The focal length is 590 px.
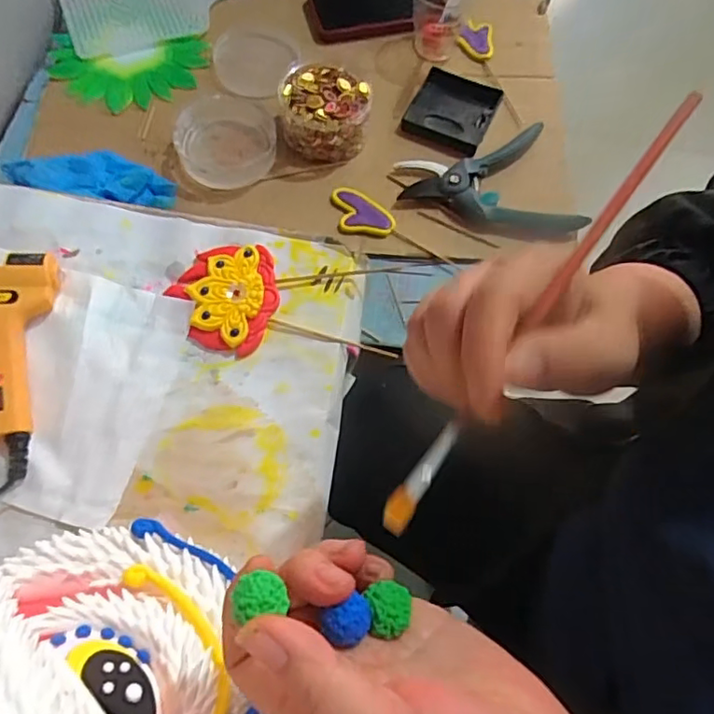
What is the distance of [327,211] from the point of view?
63.5cm

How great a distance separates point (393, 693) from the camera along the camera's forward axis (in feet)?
0.575

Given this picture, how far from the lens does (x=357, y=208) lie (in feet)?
2.042

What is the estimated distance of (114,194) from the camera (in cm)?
59.3

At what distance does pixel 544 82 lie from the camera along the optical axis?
0.735 metres

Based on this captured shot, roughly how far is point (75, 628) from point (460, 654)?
0.547 ft

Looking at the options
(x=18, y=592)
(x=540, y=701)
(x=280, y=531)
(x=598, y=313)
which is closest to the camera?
(x=540, y=701)

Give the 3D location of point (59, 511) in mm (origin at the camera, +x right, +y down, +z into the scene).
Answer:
(-178, 93, 354)

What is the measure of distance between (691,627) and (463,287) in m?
0.147

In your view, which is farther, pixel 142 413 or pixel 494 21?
pixel 494 21

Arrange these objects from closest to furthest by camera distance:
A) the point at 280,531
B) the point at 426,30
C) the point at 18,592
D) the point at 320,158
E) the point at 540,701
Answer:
the point at 540,701
the point at 18,592
the point at 280,531
the point at 320,158
the point at 426,30

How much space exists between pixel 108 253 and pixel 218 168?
23.6 cm

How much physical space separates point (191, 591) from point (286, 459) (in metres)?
0.101

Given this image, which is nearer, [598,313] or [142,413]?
[598,313]

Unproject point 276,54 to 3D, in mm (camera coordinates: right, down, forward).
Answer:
(-97, -366, 709)

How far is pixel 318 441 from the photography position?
375mm

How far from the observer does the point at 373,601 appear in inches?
8.40

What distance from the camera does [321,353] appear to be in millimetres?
398

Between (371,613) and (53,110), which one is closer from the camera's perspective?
(371,613)

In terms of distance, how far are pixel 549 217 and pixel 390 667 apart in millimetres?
517

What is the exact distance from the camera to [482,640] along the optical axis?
0.722ft

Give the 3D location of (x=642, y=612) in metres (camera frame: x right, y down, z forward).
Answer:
(0.115, 0.103, 0.240)

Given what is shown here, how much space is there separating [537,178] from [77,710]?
24.46 inches
